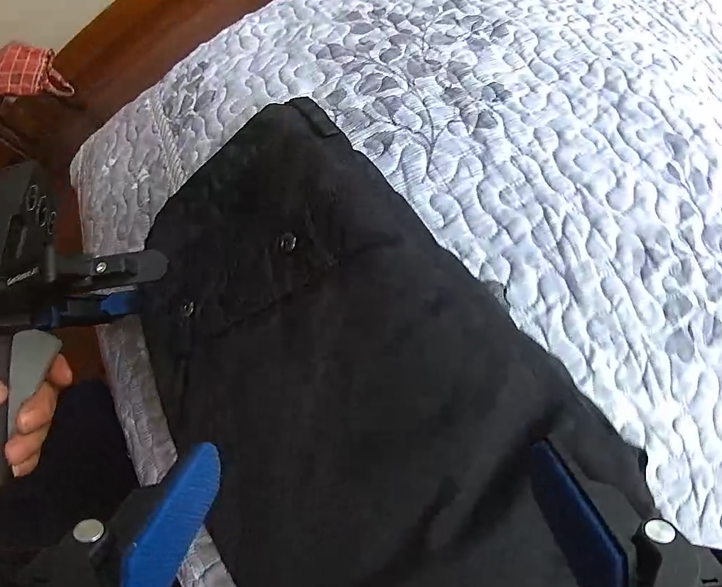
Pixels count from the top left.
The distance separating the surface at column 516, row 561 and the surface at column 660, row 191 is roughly 10.7 inches.
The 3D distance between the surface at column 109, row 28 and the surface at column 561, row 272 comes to 81.8 inches.
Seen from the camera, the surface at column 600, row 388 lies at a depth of 9.3 inches.
